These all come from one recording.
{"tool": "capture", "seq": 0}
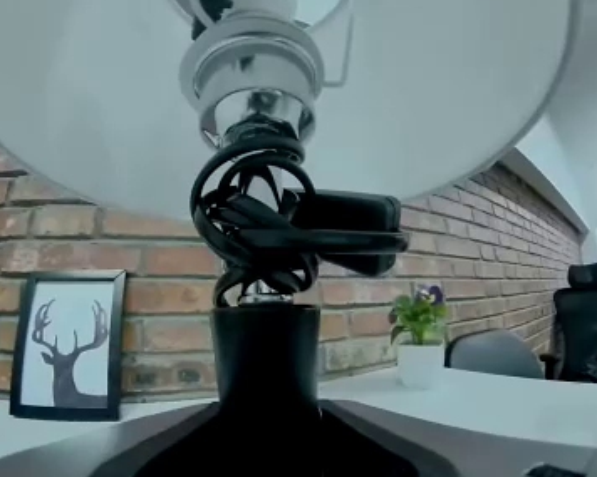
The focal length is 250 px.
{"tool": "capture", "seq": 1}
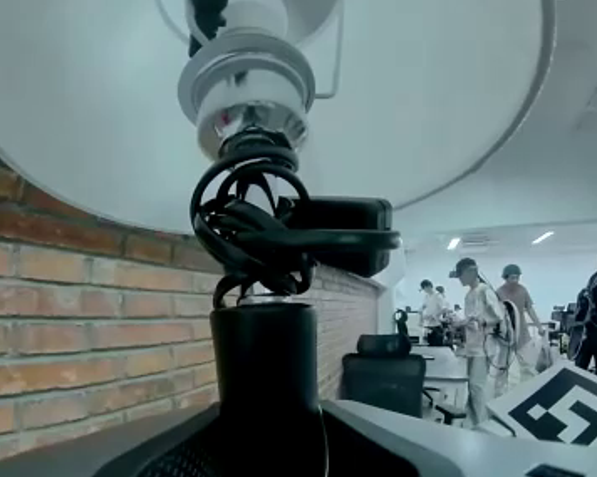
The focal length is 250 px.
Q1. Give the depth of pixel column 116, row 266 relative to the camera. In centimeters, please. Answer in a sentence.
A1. Along the camera's viewing axis, pixel column 116, row 266 is 39.0 cm out.

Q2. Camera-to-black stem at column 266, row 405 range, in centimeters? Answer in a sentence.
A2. Judging by eye, the black stem at column 266, row 405 is 6.6 cm from the camera.

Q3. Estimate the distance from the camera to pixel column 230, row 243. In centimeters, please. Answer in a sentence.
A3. From where the picture was taken, pixel column 230, row 243 is about 7.7 cm away.

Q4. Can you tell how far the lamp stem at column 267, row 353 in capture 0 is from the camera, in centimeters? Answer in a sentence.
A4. The range from the camera to the lamp stem at column 267, row 353 in capture 0 is 7.7 cm.

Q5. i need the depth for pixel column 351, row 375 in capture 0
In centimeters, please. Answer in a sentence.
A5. The camera is separated from pixel column 351, row 375 in capture 0 by 42.2 cm.

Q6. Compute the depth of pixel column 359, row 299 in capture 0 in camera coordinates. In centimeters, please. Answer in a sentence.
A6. The depth of pixel column 359, row 299 in capture 0 is 47.6 cm.

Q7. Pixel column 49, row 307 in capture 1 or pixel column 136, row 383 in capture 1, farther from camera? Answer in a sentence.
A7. Comparing how far pixel column 49, row 307 in capture 1 and pixel column 136, row 383 in capture 1 are from the camera, the farther is pixel column 136, row 383 in capture 1.

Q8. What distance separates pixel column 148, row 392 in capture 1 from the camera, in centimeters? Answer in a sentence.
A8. The picture puts pixel column 148, row 392 in capture 1 at a depth of 38.5 cm.

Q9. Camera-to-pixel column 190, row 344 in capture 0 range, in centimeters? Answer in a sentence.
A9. The scene depth at pixel column 190, row 344 in capture 0 is 32.5 cm.

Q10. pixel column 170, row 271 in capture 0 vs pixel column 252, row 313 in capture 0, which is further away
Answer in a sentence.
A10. In terms of distance to the camera, between pixel column 170, row 271 in capture 0 and pixel column 252, row 313 in capture 0 the larger belongs to pixel column 170, row 271 in capture 0.

